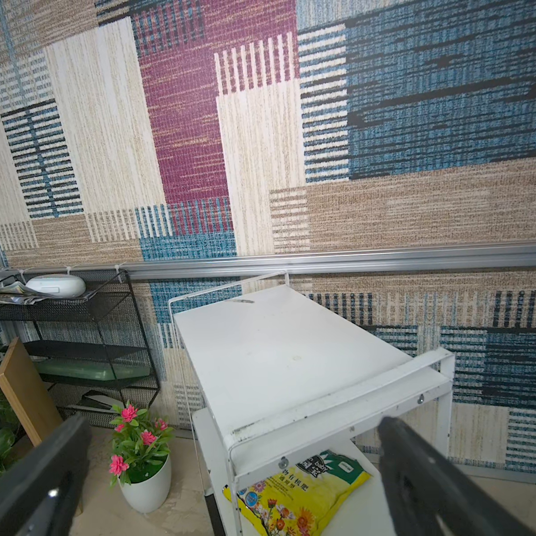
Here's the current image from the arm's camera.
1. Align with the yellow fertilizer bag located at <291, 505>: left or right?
Right
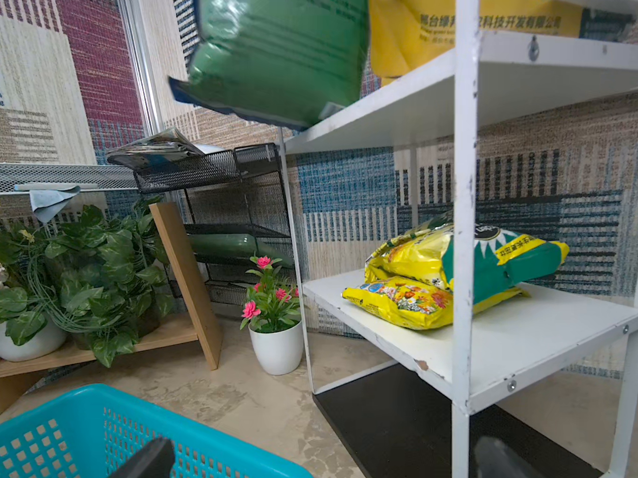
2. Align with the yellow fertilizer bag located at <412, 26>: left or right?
Right
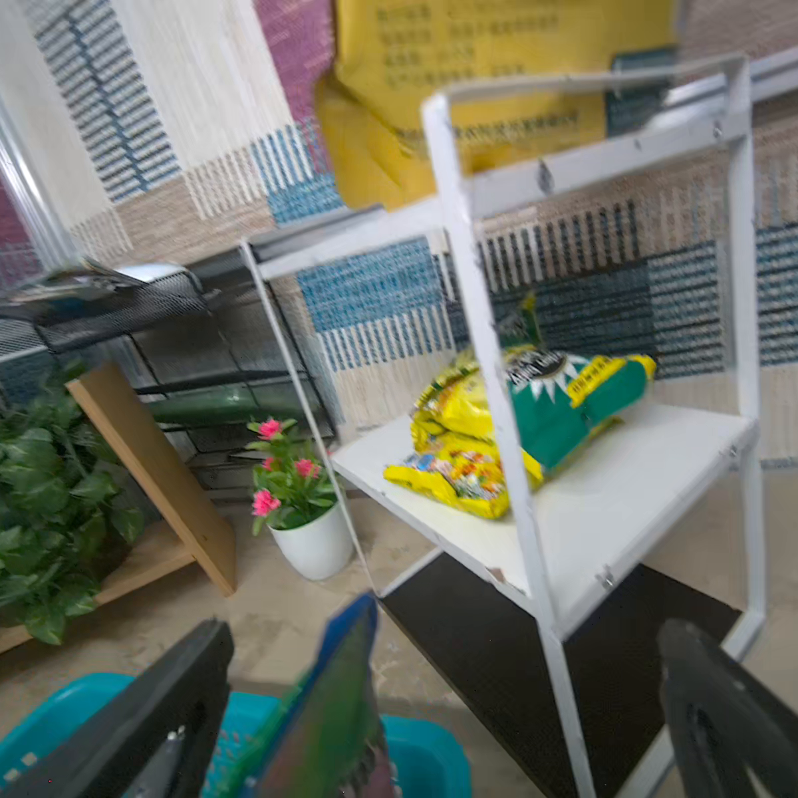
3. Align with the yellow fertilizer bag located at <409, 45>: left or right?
Left
